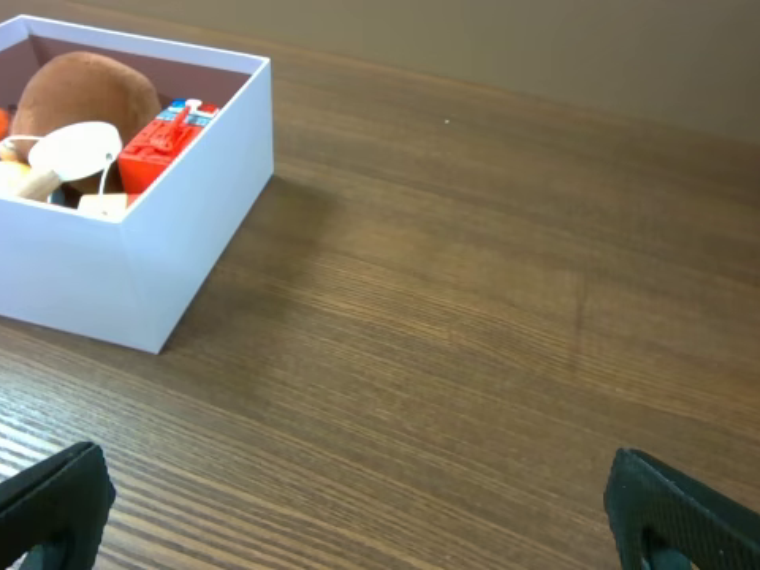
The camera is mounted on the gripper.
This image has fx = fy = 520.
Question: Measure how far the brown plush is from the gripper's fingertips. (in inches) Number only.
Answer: 12.6

